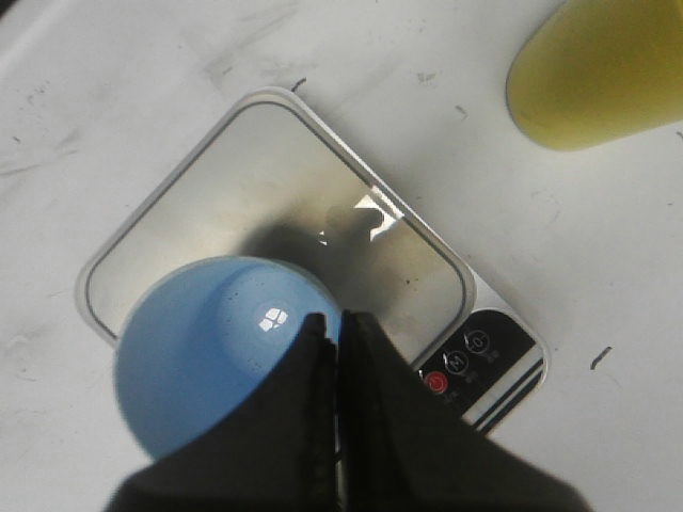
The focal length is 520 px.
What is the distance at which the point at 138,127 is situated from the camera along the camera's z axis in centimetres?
27.5

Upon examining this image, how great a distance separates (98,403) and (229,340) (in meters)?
0.102

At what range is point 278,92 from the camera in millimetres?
239

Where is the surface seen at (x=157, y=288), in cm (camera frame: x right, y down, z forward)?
(-5.5, 1.7, 15.6)

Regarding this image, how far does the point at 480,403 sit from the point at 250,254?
0.434ft

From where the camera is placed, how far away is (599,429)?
0.894 ft

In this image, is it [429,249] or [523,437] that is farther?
[523,437]

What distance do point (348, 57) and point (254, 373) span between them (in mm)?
164

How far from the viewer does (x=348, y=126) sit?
273 mm

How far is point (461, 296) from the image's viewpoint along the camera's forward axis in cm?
23.7

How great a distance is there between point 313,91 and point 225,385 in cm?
15.2

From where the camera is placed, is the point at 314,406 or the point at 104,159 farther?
the point at 104,159

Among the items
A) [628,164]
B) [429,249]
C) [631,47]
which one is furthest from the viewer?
[628,164]

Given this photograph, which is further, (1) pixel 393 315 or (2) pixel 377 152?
(2) pixel 377 152

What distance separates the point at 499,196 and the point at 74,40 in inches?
9.32

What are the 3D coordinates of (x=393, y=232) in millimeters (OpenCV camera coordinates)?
(23, 0, 238)

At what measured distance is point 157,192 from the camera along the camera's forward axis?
239 millimetres

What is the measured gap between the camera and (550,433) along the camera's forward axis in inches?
10.76

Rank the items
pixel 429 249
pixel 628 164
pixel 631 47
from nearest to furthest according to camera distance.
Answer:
pixel 631 47, pixel 429 249, pixel 628 164

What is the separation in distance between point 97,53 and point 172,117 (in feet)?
0.170

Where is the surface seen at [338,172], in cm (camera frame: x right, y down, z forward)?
(-0.2, -2.7, 23.8)

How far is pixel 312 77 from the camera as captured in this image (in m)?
0.273

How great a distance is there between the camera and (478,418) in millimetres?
255
